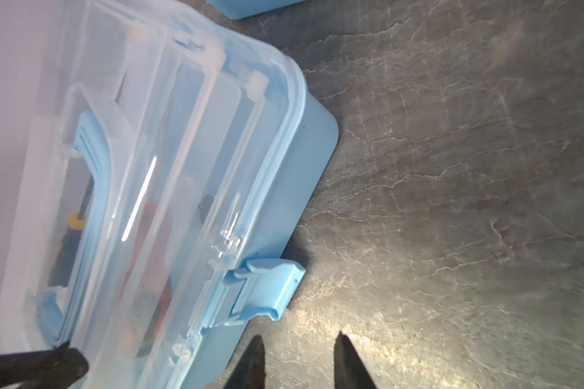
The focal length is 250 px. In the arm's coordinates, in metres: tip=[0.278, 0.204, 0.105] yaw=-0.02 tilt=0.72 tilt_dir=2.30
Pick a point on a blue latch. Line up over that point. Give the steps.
Blue latch: pixel (266, 290)
Where the gripper would land: (366, 293)
Offset right in the image ~ -0.062 m
Offset up in the image ~ 0.001 m
Image right, in the arm's axes = (cos(yaw), sin(yaw)) = (cos(-0.02), sin(-0.02)) = (1.000, -0.020)
Image up, in the arm's axes = (-sin(yaw), cos(yaw)) = (0.020, 1.000)
Move = offset right * image right + offset up * image up = -0.062 * (1.000, -0.020) + 0.001 * (0.020, 1.000) = (-0.062, 0.002) m
Target = tip + move = (0.278, 0.204) + (-0.062, 0.002) = (0.216, 0.206) m
Distance to move = sqrt((-0.062)**2 + 0.002**2) = 0.062 m
Lined up already (within 0.02 m)? 0.062 >= 0.02, so no
